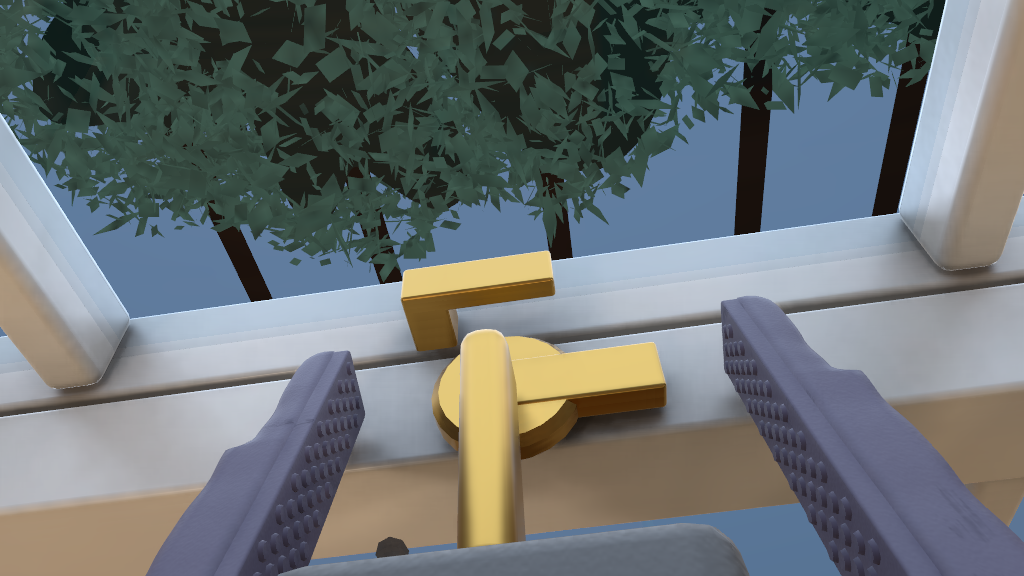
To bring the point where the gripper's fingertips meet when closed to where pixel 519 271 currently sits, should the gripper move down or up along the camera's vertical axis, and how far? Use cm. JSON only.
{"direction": "up", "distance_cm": 2.0}

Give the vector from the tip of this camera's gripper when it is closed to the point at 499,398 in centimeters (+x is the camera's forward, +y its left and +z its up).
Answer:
(-2.7, 0.8, -0.5)

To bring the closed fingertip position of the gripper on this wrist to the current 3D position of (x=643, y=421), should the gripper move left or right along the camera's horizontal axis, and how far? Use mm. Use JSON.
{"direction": "right", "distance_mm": 23}

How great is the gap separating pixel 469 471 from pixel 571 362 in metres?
0.049

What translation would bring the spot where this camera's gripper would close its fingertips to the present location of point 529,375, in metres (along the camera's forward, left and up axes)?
(0.001, 0.002, -0.004)

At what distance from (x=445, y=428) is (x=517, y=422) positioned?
0.019 metres

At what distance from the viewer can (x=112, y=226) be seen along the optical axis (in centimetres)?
564.5

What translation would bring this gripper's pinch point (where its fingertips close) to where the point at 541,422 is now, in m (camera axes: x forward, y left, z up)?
(-0.009, -0.001, -0.013)

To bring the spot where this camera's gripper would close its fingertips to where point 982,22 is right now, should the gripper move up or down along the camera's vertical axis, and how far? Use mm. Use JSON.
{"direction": "up", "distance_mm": 71}

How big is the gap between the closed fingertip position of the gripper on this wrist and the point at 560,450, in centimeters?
2.1

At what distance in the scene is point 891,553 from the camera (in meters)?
0.087

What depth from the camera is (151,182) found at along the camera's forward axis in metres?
5.490

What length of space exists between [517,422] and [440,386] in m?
0.026

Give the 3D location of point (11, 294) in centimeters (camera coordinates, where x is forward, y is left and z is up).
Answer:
(18.0, 11.9, -0.2)

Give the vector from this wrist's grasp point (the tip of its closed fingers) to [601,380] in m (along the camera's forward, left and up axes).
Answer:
(-0.003, -0.014, -0.004)

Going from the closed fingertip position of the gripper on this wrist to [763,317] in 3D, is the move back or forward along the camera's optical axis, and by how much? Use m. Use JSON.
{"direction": "back", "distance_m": 0.019}

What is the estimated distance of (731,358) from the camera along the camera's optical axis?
0.521 ft

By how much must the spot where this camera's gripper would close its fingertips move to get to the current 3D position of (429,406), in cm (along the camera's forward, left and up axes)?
(1.0, 2.5, -1.2)

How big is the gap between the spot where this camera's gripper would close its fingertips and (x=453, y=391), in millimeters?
20

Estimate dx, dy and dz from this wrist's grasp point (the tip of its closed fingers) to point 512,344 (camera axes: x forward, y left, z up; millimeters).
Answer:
(10, 6, 2)
